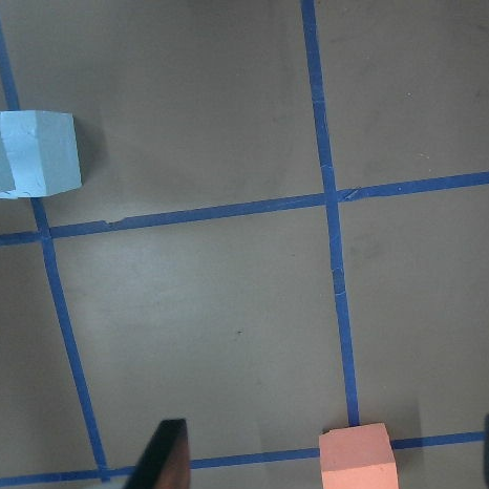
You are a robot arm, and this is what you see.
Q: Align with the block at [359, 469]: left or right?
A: Right.
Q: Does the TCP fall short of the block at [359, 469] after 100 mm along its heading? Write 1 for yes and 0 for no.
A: 1
